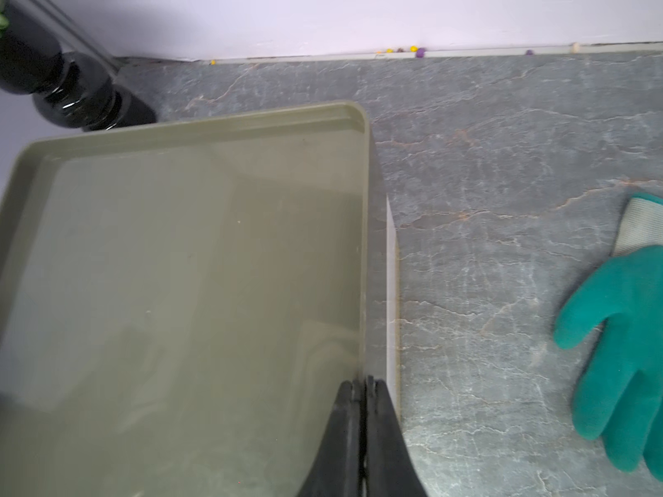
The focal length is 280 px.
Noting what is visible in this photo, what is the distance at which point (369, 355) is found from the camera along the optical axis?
8.9 cm

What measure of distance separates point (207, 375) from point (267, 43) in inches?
17.93

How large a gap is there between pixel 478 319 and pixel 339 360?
21.8 centimetres

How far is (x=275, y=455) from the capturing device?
0.357 ft

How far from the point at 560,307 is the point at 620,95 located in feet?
0.754

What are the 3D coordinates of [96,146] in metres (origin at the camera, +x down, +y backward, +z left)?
(-0.054, -0.172, 0.133)

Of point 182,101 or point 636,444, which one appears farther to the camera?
point 182,101

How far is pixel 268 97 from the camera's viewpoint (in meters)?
0.422

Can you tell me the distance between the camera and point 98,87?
0.371 m

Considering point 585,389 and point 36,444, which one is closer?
point 36,444

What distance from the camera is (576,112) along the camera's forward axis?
0.280 metres

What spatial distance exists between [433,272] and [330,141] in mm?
206

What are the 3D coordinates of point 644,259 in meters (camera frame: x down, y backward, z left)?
(0.010, -0.221, -0.278)

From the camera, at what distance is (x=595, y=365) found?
0.223 metres

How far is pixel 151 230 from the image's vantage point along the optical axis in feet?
0.491

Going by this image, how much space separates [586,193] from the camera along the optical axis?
26.0 centimetres

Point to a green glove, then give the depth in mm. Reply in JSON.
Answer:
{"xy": [656, 358], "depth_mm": 203}

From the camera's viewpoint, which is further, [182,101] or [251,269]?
[182,101]
